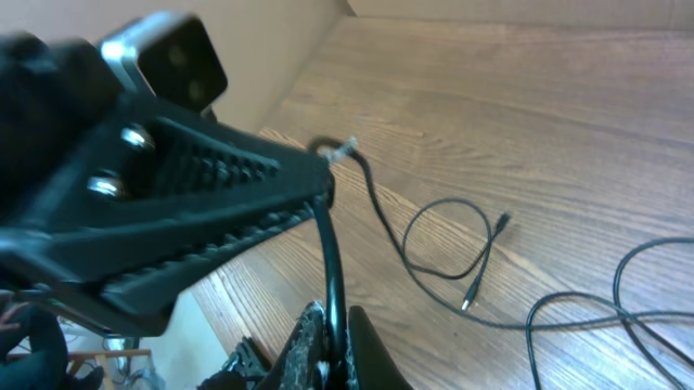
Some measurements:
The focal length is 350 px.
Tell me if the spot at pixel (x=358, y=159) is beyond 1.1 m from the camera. Nope
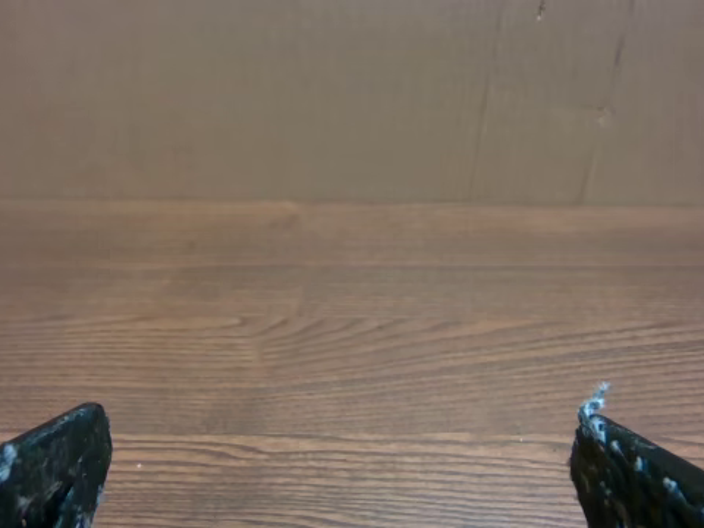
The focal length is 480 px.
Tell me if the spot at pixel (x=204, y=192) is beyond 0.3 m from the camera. Yep
